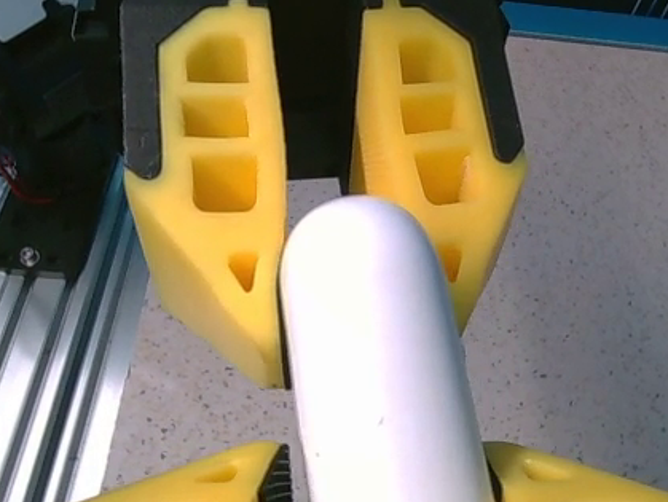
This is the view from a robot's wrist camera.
I'd like the distance from the camera to the surface at (123,411). -> 420 millimetres
Would you say the surface at (129,110) lies more than 80 millimetres from where the camera is? True or false? -> true
Could you estimate how far the surface at (39,18) is from the camera? -> 390 millimetres
Can you tell how far the surface at (262,91) is from the camera? -> 107 millimetres
Looking at this photo, what's the depth of the surface at (539,98)? -> 617 millimetres
The surface at (541,372) is how far from the camera? -> 454 millimetres
